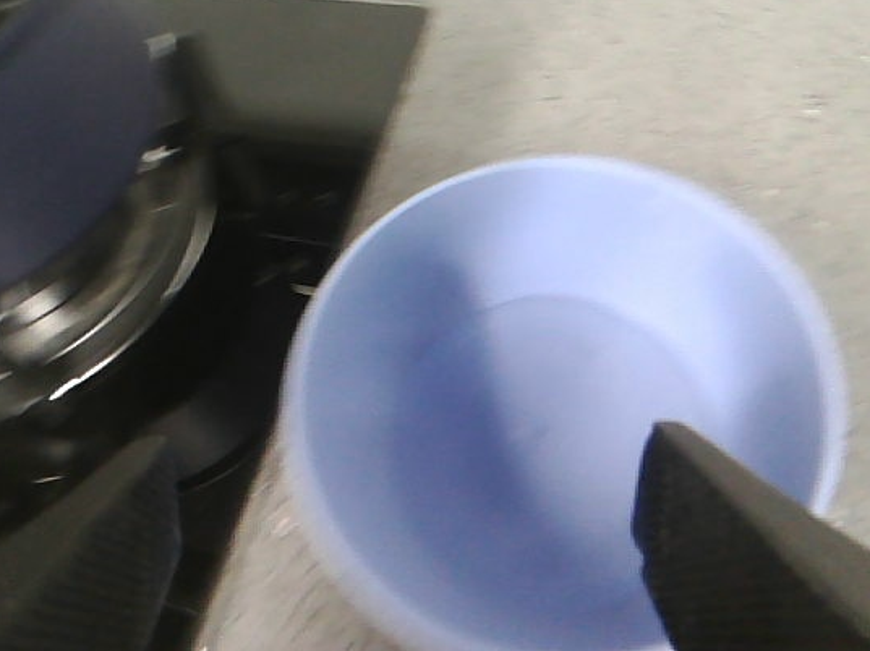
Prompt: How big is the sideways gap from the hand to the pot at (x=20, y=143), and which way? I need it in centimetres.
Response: About 11.5 centimetres left, I think.

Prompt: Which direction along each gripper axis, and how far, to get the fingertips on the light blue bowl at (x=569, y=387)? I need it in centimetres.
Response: It's 5.7 centimetres right, 6.8 centimetres down and 15.1 centimetres forward in the gripper's frame.

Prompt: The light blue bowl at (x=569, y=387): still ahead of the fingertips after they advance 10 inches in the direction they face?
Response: No.

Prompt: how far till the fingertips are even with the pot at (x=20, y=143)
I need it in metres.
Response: About 0.139 metres, forward only.

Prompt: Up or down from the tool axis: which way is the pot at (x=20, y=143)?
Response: In the gripper's own frame, pointing straight at the pot at (x=20, y=143) requires the gripper to move up.

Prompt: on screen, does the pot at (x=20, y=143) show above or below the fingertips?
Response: The pot at (x=20, y=143) appears above the fingertips in the camera image.

